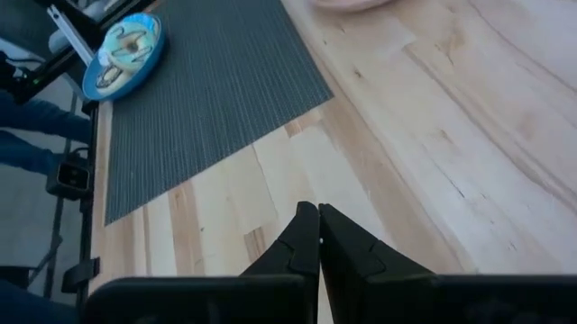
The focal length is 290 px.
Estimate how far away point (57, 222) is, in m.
1.900
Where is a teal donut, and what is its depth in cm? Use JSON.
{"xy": [129, 44], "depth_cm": 49.6}
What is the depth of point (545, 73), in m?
0.245
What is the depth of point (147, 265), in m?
0.344
